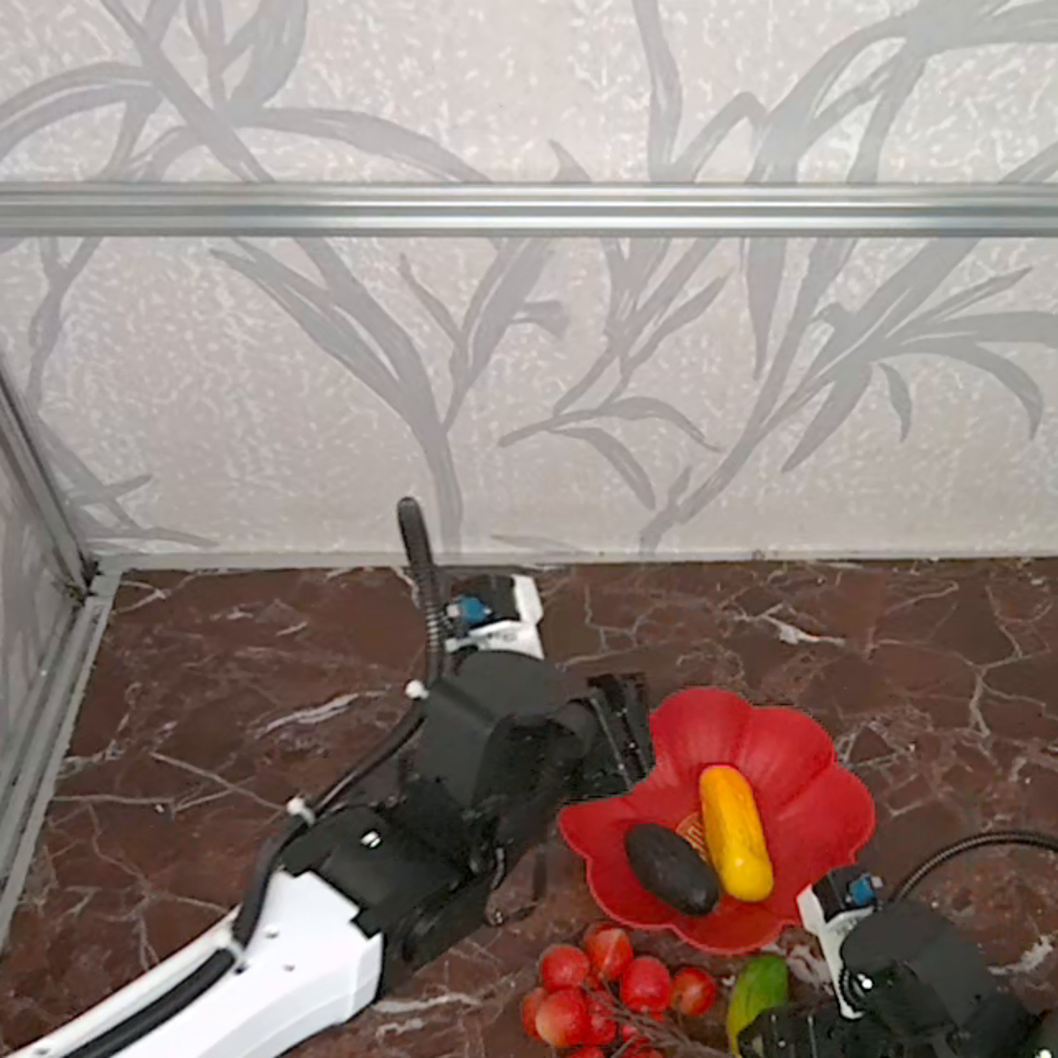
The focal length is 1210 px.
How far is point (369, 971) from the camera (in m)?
0.552
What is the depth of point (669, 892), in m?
0.956
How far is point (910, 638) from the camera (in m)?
1.187
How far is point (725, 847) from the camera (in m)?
0.981
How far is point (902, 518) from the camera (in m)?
1.250
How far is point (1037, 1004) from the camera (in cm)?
67.9
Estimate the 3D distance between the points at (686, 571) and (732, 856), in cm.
36.5
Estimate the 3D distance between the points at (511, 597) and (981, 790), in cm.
54.6
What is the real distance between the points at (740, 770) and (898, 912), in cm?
36.3
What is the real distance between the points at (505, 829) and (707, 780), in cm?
42.4
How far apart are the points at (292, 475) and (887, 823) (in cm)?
65.6
